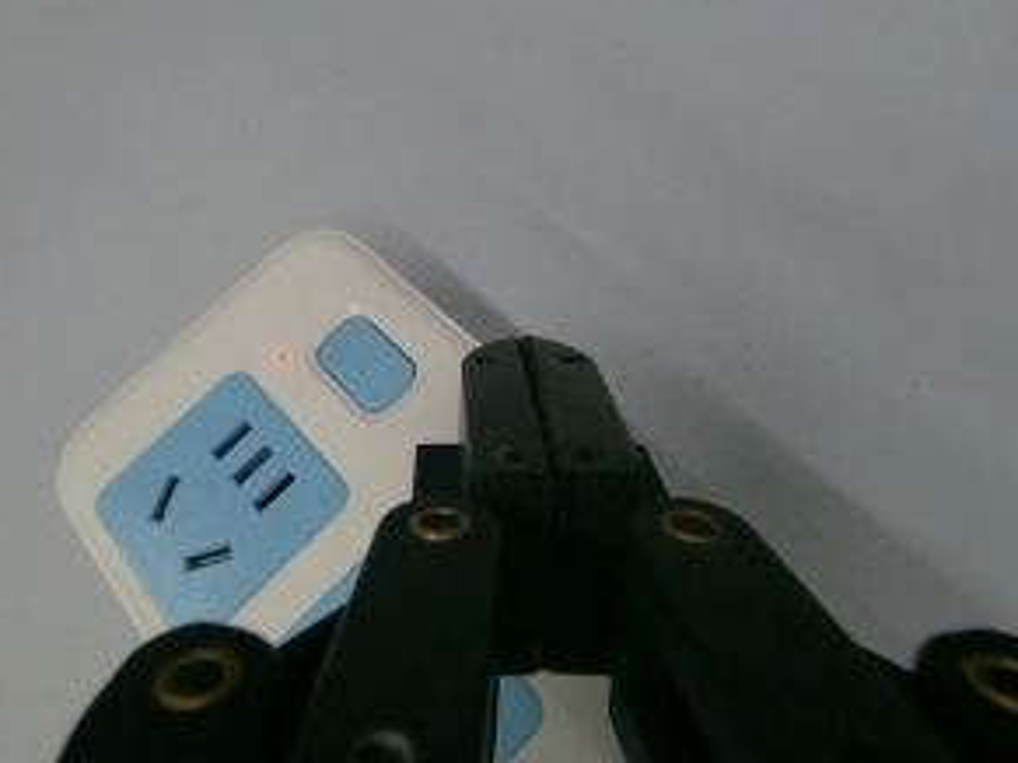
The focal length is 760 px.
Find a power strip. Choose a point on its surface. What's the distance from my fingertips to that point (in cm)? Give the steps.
Where the fingertips would meet: pixel (502, 401), depth ≈ 11.2 cm
Power strip: pixel (236, 474), depth ≈ 12.3 cm
Ahead = object depth - fingertip depth = 12.3 - 11.2 = 1.1 cm
Right of the fingertips ≈ -4.2 cm
Down from the fingertips ≈ 1.3 cm
Distance = √(ahead² + right² + down²) = √(1.1² + (-4.2)² + 1.3²) = 4.5 cm
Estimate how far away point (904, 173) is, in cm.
14.7
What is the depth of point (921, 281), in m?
0.137
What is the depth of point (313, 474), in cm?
11.9
